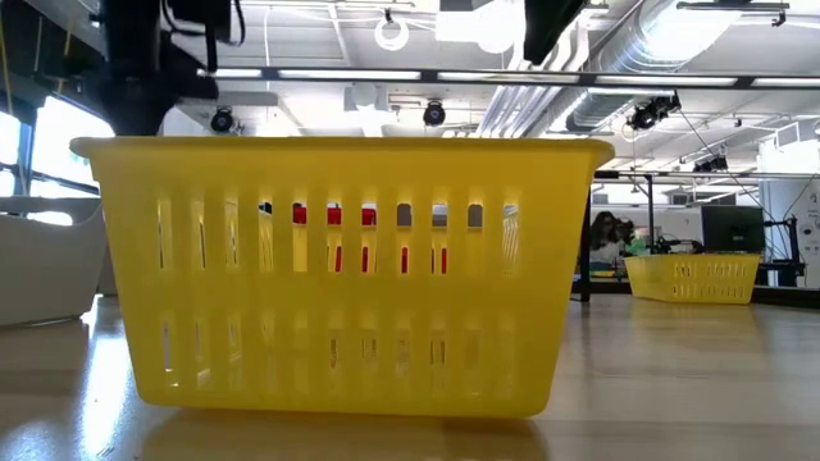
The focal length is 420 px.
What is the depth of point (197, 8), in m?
0.47
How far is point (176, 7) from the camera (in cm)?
47.2
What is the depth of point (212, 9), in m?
0.47
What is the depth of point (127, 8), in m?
0.44
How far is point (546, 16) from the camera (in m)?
0.42
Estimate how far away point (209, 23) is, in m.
0.49
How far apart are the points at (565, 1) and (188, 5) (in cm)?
40.1
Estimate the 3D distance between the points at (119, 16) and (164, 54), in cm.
5.8
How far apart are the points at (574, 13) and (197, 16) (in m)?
0.42
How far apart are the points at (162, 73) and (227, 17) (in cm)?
10.4
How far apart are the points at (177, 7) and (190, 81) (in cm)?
10.5
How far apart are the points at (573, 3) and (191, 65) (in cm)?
46.5
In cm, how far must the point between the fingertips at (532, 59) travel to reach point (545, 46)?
2.4
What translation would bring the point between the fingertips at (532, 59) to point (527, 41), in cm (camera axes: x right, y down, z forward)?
-1.3, -0.9, -2.5
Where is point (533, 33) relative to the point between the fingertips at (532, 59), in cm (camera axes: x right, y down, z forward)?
-0.8, -1.4, -3.2
